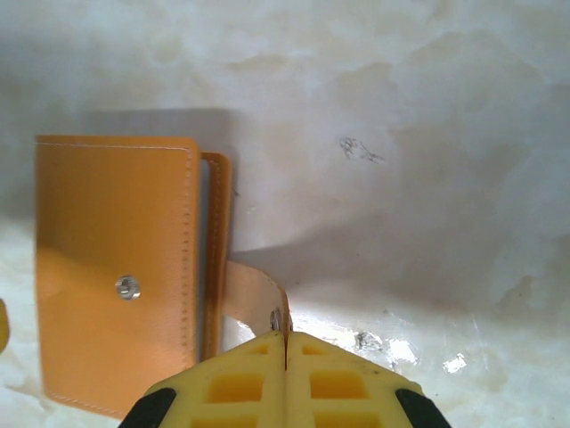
> Tell me the distance between the camera and the snap strap near <254, 299>. (in centimeters) No need to be exact. Digits only.
14
> Tell me the distance between the camera and point <485, 340>. (in centimeters) No need to be exact. Digits only.
13
> Tell me the distance between the camera and point <190, 299>. (in centimeters) No need to be exact. Digits only.
12
> Tell me the distance between the camera and point <330, 51>. (in centimeters) No need to be exact. Digits only.
12
